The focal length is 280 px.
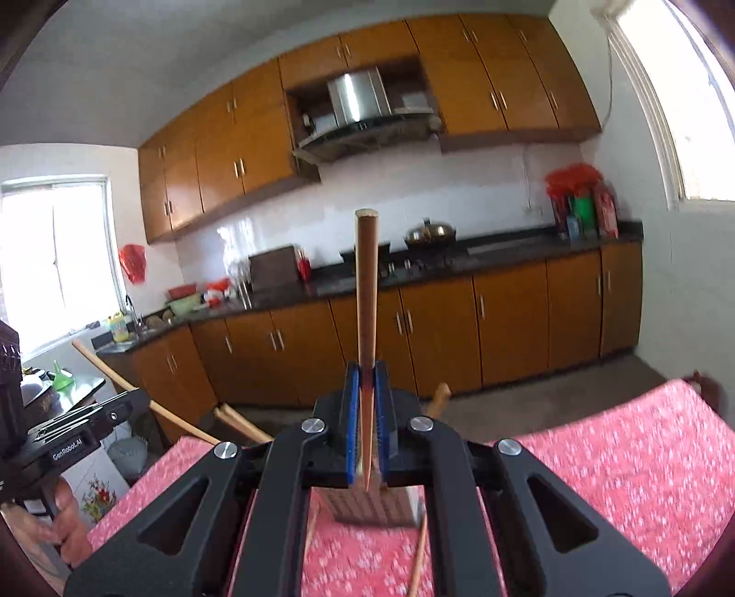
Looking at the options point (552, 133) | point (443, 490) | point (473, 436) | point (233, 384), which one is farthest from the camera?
point (233, 384)

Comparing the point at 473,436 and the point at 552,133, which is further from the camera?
the point at 552,133

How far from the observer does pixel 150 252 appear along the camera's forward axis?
203.0 centimetres

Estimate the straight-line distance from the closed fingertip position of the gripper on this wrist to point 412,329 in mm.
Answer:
1388

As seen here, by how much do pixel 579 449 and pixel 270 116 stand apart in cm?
213.9

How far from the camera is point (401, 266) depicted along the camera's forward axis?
164.4 centimetres

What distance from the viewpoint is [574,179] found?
139.2cm

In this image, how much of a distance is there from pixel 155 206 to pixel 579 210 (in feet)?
10.784

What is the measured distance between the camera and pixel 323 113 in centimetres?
180.8

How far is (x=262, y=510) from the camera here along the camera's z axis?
4.6 centimetres

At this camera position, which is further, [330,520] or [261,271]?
[261,271]

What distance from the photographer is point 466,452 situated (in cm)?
6.8

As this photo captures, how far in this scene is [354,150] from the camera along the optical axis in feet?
5.733

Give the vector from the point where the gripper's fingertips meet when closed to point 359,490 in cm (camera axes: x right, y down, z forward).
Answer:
(-1.0, 19.6, 15.9)

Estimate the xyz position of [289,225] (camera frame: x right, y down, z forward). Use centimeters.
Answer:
(-59.9, -56.7, 209.2)

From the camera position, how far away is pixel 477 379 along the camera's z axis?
1496mm

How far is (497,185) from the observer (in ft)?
5.676

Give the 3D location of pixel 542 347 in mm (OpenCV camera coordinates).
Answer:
(995, 277, 1372)

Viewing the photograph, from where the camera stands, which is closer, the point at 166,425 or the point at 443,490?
the point at 443,490

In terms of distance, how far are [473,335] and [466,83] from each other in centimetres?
149.2

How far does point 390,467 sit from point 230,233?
2.538 meters

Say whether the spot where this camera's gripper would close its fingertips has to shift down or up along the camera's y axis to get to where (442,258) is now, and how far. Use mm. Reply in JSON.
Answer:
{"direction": "up", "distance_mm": 270}

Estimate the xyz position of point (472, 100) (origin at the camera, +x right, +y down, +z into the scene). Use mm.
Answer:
(624, -1166, 1290)

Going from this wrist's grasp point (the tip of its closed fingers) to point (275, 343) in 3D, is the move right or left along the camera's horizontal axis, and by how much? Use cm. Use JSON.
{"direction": "left", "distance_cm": 56.4}

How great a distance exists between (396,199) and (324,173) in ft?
1.883

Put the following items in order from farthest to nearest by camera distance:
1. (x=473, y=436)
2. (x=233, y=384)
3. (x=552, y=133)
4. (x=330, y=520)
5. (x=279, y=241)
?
(x=279, y=241) → (x=233, y=384) → (x=552, y=133) → (x=473, y=436) → (x=330, y=520)

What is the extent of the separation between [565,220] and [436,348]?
1262 mm
